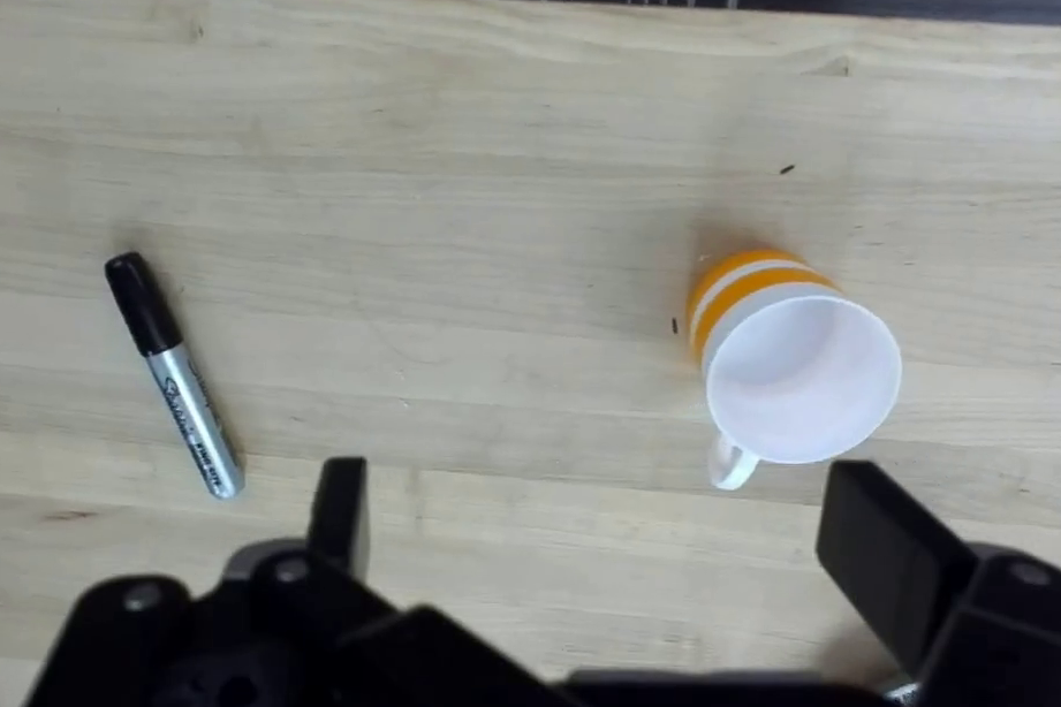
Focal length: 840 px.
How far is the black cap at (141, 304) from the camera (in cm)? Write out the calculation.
Real size ≈ 5.0 cm
Edges: (119, 256), (163, 350)
Apparent size = √((163 - 119)² + (350 - 256)²) = 104 px
Distance from the camera = focal length × real size / apparent size = 840 × 5.0 / 104 = 40.4 cm
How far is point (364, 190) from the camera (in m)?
0.40
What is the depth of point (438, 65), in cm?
37.7
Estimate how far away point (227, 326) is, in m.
0.44
